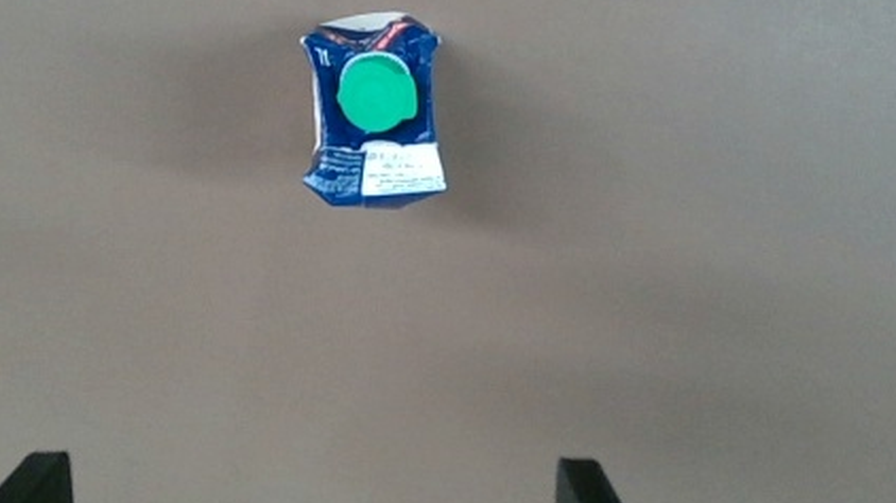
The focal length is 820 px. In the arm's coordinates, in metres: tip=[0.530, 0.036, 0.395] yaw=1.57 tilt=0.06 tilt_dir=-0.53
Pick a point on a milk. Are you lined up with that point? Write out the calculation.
Milk: at (378, 111)
Going straight down, the gripper lands at: (372, 170)
Error right in the image ~ 0.009 m
Error up in the image ~ 0.056 m
Image right, in the arm's axes = (cos(yaw), sin(yaw)) = (cos(1.57), sin(1.57)) = (0.001, 1.000)
Image up, in the arm's axes = (-sin(yaw), cos(yaw)) = (-1.000, 0.001)
Move = error right * image right + error up * image up = 0.009 * (0.001, 1.000) + 0.056 * (-1.000, 0.001) = (-0.056, 0.009) m
Target = tip + move = (0.530, 0.036) + (-0.056, 0.009) = (0.474, 0.045) m
Length of the move = sqrt((-0.056)**2 + 0.009**2) = 0.057 m
Lined up (within 0.02 m)? 0.057 >= 0.02, so no
